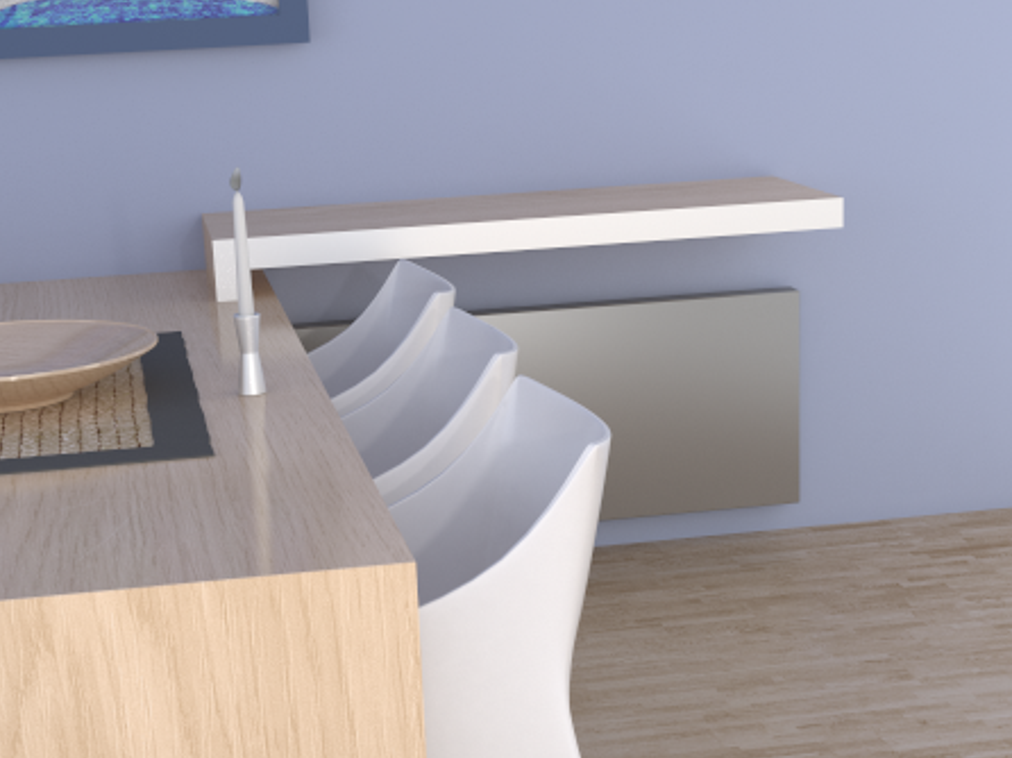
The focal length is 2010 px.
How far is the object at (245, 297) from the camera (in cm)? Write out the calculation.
Endpoints: (236, 172), (253, 396)
Real size ~ 34.4 cm
Size in the image = sqrt((253 - 236)**2 + (396 - 172)**2) = 225 px
Distance from the camera = focal length * real size / size in the image = 2010 * 34.4 / 225 = 307.3 cm
